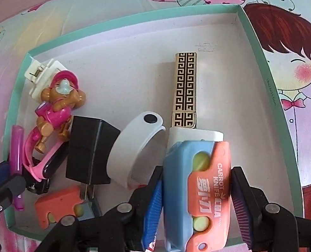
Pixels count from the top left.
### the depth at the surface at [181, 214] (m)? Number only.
0.097

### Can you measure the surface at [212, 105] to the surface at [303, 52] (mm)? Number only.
135

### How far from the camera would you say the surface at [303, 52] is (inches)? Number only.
6.6

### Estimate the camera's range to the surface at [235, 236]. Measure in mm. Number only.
133

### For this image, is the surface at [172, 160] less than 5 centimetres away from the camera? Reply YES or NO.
NO

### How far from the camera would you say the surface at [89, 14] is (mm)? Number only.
261

